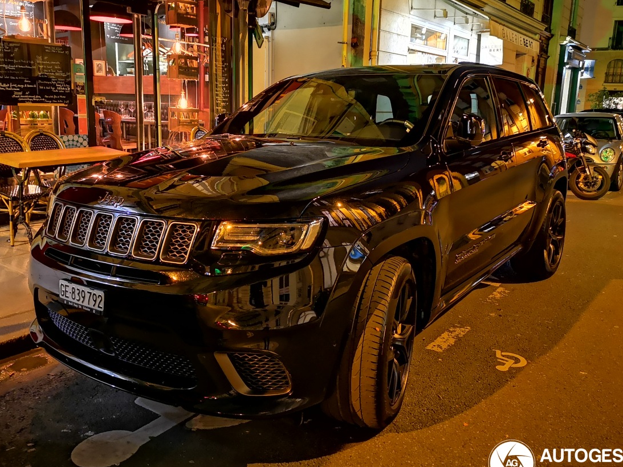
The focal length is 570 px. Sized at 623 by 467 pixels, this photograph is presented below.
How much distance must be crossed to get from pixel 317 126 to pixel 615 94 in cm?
6024

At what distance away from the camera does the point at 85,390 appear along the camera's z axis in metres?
3.36

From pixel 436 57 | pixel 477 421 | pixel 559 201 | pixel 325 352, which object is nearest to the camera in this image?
pixel 325 352

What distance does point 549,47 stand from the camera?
26.0 meters

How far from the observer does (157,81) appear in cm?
894

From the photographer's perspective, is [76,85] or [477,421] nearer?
[477,421]

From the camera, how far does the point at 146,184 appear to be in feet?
8.81

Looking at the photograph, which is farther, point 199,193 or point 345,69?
point 345,69

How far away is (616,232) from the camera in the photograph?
26.4 ft

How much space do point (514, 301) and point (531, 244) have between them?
0.55m

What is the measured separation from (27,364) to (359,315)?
2.40 meters

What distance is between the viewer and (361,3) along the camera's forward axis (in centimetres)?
1194

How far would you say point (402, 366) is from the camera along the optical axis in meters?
3.16

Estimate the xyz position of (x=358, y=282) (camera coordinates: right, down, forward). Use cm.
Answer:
(21, 22, 256)

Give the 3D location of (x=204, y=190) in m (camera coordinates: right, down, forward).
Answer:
(-0.48, -0.19, 2.57)

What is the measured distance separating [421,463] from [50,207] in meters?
2.25

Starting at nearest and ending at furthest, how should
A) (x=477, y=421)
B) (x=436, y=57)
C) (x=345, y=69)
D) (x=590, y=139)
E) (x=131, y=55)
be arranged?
1. (x=477, y=421)
2. (x=345, y=69)
3. (x=131, y=55)
4. (x=590, y=139)
5. (x=436, y=57)

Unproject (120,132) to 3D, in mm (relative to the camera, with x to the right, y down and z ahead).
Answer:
(-3001, -1581, 8933)

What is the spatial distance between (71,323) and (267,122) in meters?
2.28

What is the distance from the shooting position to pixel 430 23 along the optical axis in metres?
14.5

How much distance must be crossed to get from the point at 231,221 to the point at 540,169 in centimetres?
353

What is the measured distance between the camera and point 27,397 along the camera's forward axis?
327 cm

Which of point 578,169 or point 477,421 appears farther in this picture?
point 578,169
